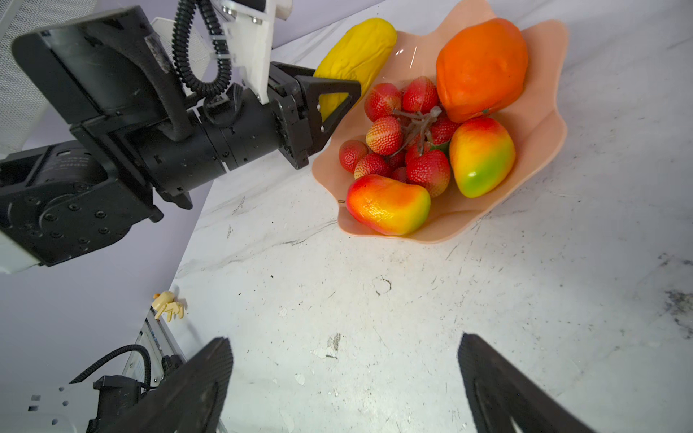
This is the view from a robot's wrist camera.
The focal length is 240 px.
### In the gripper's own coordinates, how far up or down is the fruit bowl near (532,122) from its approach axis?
up by 5.7 cm

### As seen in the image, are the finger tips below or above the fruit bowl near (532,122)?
below

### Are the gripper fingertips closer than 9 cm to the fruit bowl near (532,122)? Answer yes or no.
no

